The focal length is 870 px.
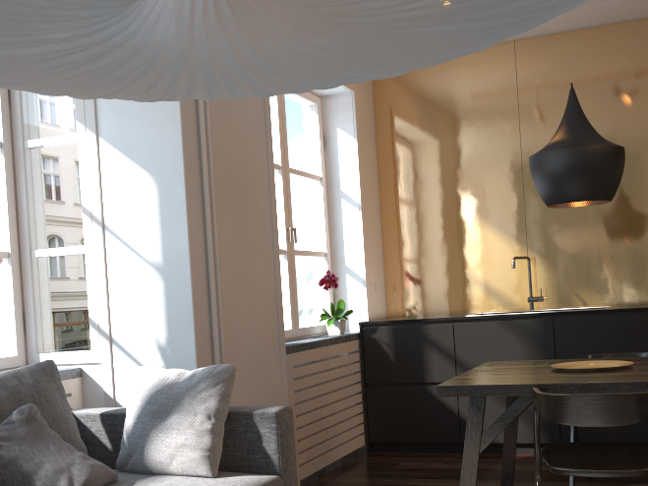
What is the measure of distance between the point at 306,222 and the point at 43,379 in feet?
53.5

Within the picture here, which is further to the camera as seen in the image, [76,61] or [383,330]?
[383,330]

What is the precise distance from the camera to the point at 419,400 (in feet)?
18.6

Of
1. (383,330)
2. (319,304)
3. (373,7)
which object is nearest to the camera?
(373,7)

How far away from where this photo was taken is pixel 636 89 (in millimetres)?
5927

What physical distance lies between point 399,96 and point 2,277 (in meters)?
26.3

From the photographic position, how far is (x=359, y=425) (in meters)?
5.77

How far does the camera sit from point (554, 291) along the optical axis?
6.07m

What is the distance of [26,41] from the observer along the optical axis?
122 centimetres

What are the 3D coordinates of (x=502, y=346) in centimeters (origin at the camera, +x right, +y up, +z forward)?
(113, -66, 549)

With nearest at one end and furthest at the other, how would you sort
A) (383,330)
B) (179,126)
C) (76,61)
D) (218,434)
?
(76,61)
(218,434)
(179,126)
(383,330)

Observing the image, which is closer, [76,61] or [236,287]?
[76,61]

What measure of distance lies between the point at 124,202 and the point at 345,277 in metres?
2.41

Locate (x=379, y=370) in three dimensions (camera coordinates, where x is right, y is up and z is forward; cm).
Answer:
(37, -85, 578)

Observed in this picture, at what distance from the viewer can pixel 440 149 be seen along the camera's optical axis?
21.0 ft

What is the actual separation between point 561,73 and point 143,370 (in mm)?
3914

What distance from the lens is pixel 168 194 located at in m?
3.94

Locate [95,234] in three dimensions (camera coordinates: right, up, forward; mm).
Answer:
(-1069, 38, 4073)

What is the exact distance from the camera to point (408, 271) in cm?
646

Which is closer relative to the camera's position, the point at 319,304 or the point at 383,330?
the point at 383,330

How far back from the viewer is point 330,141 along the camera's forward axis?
6.22 m

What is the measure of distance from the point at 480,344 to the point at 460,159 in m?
1.49

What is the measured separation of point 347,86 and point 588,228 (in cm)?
192
